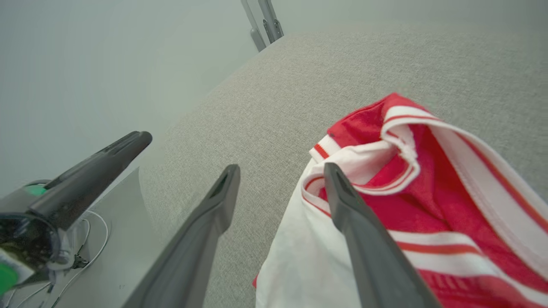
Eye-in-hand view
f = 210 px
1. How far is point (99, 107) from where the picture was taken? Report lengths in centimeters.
Approx. 78.3 centimeters.
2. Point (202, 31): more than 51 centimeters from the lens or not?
Yes.
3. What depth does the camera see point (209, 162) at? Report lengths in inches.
Approx. 11.2 inches.
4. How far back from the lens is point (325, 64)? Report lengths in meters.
Approx. 0.320 meters.
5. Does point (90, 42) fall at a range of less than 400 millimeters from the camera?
No.
